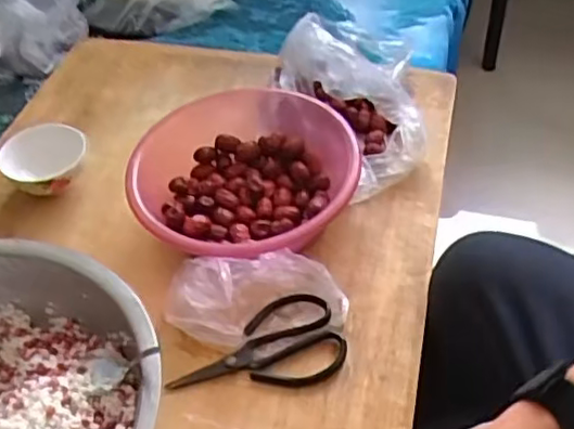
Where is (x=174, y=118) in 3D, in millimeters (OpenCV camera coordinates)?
(-125, -106, 754)

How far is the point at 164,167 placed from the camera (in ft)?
2.427

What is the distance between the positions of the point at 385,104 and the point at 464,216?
1788 mm

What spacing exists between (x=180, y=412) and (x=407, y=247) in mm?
275

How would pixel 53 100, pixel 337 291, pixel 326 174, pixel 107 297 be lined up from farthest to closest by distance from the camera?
pixel 53 100 → pixel 326 174 → pixel 337 291 → pixel 107 297

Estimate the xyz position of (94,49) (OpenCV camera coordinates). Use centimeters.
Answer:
(-27.1, -23.4, 95.9)

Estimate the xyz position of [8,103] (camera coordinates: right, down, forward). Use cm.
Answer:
(-38.5, -15.4, 93.7)

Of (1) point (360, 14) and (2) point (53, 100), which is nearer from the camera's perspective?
(2) point (53, 100)

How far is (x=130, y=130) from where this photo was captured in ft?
2.774

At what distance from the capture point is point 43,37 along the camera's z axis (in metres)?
0.988

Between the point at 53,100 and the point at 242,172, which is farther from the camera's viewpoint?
the point at 53,100

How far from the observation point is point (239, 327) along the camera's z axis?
62.6 cm

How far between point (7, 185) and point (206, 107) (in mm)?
243

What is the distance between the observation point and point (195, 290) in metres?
0.641

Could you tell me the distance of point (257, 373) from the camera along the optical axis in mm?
606

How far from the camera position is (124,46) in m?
0.954

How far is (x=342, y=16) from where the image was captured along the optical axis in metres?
1.082

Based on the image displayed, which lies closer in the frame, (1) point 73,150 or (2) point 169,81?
(1) point 73,150

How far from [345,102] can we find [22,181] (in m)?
0.375

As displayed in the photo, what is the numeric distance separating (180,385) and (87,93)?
1.452ft

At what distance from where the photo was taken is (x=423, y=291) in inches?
26.02

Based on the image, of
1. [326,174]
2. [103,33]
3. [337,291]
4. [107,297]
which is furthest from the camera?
[103,33]

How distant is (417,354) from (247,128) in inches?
13.00
